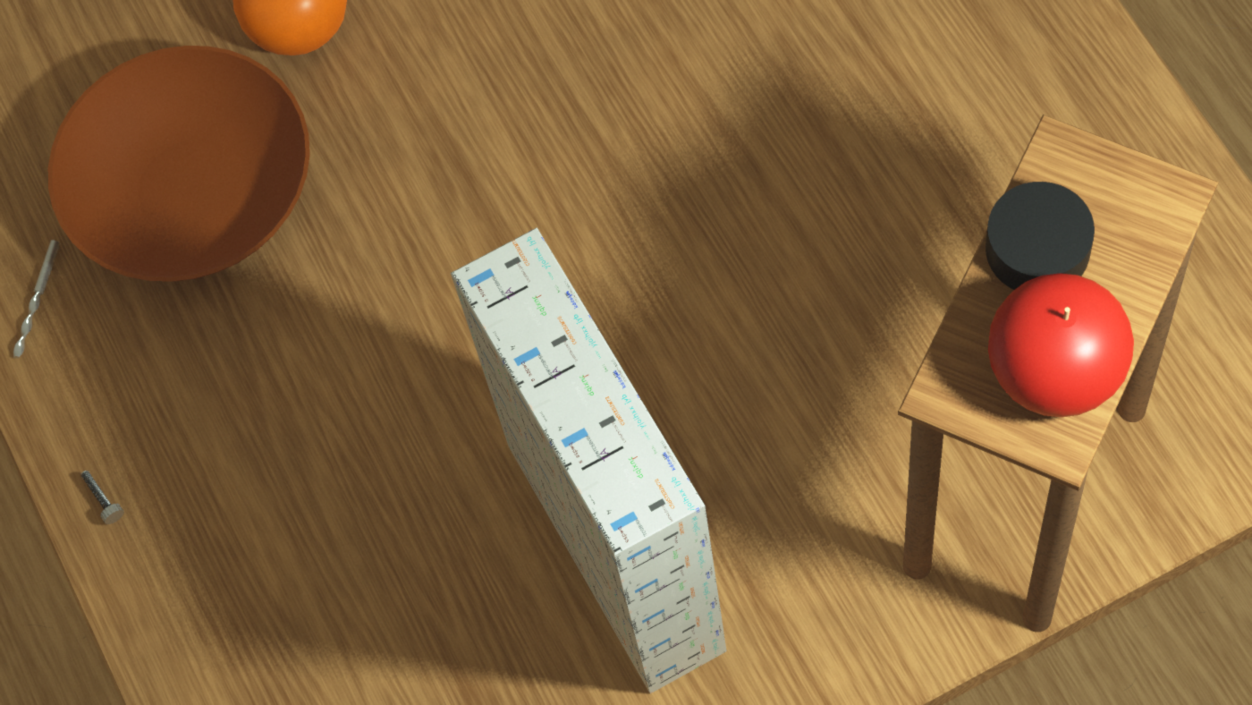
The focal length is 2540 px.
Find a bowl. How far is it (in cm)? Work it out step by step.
Pixel: (179, 163)
Opposite edges: (57, 219), (299, 108)
Size in pixels = sqrt((299 - 57)**2 + (219 - 108)**2) = 266 px
Physical size ~ 17.9 cm
Distance from the camera = focal length * physical size / size in pixels = 2540 * 17.9 / 266 = 170.9 cm
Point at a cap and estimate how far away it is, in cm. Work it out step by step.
Pixel: (1038, 233)
Opposite edges: (985, 243), (1093, 221)
Size in pixels = sqrt((1093 - 985)**2 + (243 - 221)**2) = 110 px
Physical size ~ 5.8 cm
Distance from the camera = focal length * physical size / size in pixels = 2540 * 5.8 / 110 = 133.9 cm
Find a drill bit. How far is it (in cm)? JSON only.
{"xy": [36, 297], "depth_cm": 172.4}
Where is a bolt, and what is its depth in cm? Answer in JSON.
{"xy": [109, 509], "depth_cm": 164.8}
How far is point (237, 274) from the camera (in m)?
1.725
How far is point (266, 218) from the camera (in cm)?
172.4
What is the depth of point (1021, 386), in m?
1.284
